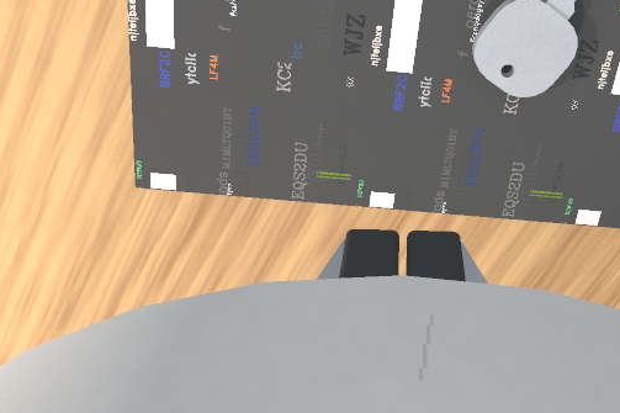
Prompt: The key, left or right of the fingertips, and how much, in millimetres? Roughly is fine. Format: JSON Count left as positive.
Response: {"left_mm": -36}

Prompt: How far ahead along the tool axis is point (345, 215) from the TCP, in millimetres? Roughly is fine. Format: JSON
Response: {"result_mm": 123}

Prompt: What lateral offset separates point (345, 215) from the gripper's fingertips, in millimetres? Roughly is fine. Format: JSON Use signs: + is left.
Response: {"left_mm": 21}

